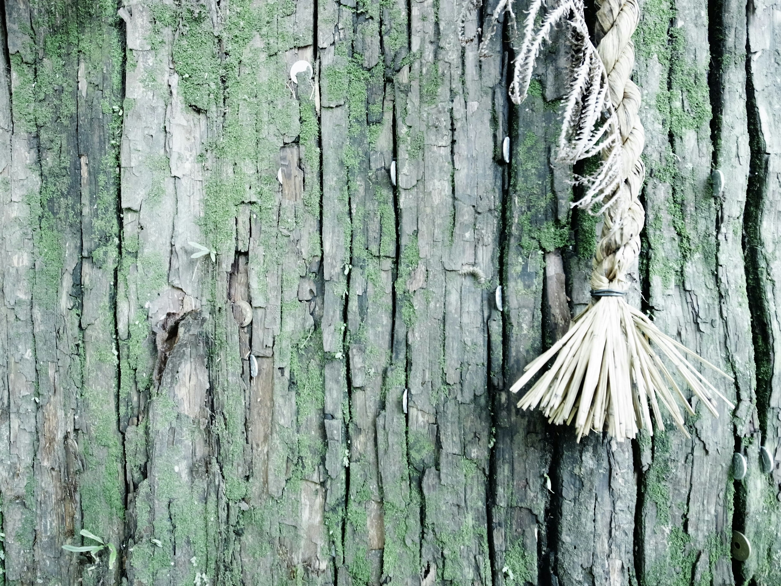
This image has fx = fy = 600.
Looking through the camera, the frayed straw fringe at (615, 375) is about 48.0 cm away.
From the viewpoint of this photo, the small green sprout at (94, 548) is 57.7 cm away.
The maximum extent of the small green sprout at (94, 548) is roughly 5.1 cm.
